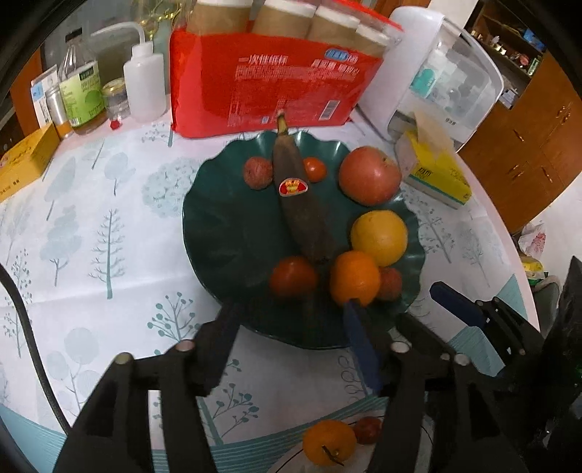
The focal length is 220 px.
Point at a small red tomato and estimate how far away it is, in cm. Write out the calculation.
Position in the image: (316, 170)
Endpoints: (311, 156), (320, 181)
Apparent size = sqrt((320 - 311)**2 + (181 - 156)**2) = 27 px
True size ~ 2.9 cm
Depth = focal length * true size / apparent size = 220 * 2.9 / 27 = 23.6 cm
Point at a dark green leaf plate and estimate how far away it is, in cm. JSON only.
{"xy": [237, 237], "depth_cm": 19.3}
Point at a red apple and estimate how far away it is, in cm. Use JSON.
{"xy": [368, 178], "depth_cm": 20.9}
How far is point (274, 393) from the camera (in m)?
0.144
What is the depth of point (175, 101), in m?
0.195
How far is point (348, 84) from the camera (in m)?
0.243
